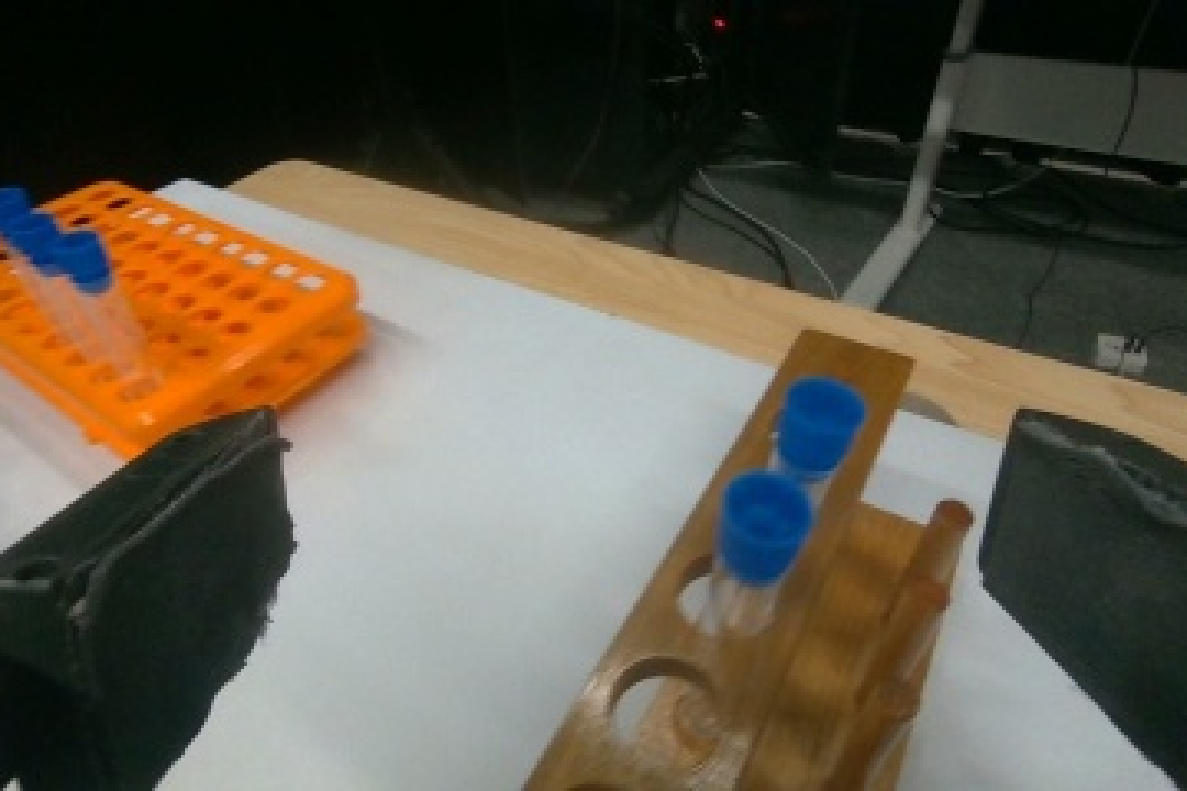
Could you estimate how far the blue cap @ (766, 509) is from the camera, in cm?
13.3 cm

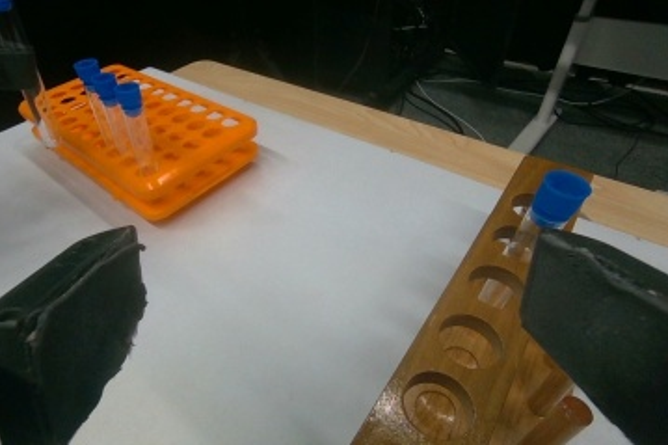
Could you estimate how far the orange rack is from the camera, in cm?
35.1 cm

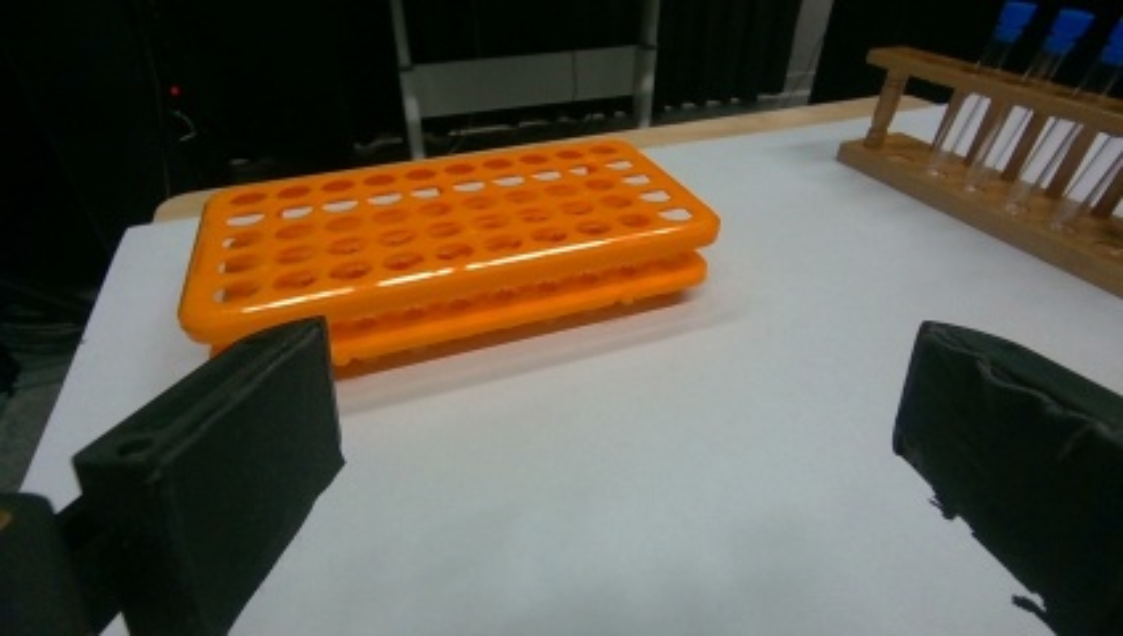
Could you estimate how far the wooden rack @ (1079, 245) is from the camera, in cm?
33.6 cm

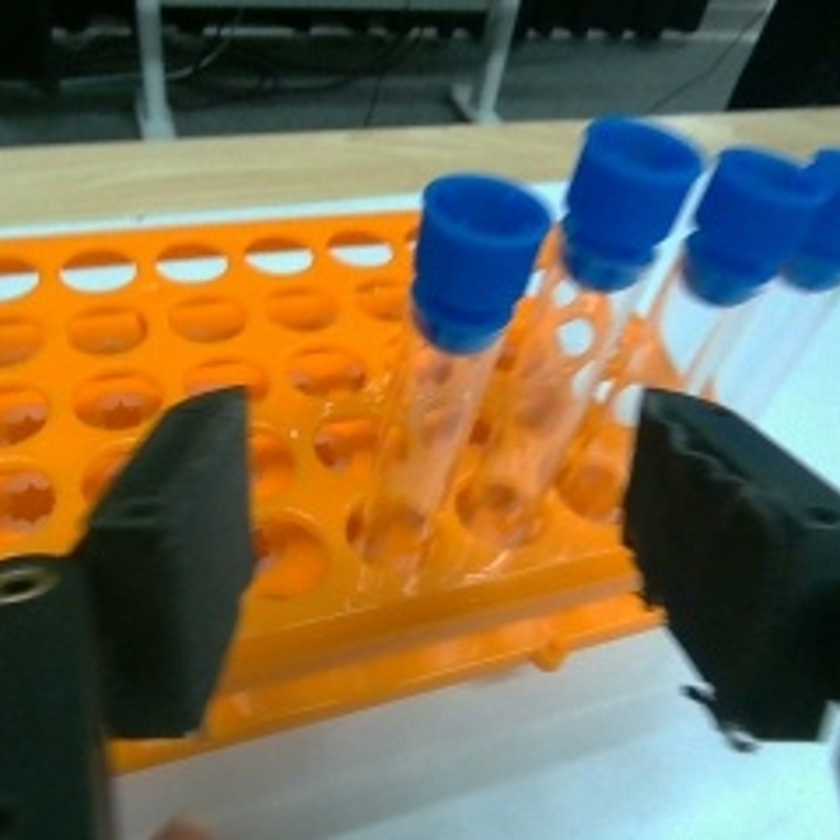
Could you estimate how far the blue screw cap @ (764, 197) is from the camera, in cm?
10.4 cm

